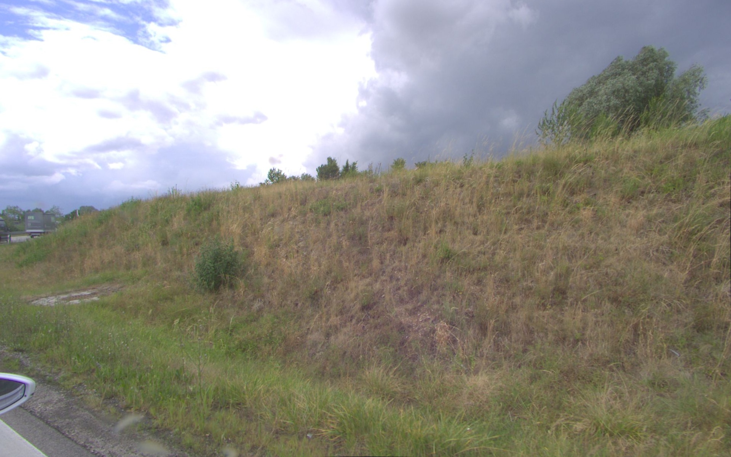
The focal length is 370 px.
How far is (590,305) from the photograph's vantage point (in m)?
5.15

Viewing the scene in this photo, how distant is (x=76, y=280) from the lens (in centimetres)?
1151

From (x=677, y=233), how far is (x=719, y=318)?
172 cm

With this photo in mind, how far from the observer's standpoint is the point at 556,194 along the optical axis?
7373mm

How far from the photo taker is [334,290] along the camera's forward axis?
23.7 ft

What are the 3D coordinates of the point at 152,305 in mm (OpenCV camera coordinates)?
(-4599, 1457, 8070)

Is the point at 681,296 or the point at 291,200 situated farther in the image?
the point at 291,200

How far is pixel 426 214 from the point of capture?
7963 mm

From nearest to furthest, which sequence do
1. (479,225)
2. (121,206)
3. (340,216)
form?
1. (479,225)
2. (340,216)
3. (121,206)

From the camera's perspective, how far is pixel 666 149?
748cm

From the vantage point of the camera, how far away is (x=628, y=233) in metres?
6.01

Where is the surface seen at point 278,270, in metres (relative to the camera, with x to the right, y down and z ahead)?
(-1.98, 0.76, 8.49)

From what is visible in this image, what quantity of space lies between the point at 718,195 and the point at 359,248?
631 cm

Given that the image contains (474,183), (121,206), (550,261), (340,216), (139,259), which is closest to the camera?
(550,261)

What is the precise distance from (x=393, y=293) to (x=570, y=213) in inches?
139

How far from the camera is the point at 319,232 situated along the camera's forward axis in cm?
940

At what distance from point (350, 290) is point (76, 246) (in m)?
16.7

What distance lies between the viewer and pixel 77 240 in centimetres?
1874

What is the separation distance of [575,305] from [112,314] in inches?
335

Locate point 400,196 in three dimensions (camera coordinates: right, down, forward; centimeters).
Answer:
(88, -94, 950)

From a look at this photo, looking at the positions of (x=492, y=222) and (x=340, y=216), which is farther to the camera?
(x=340, y=216)

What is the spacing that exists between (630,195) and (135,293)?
34.3ft

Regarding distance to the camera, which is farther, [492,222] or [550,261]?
[492,222]
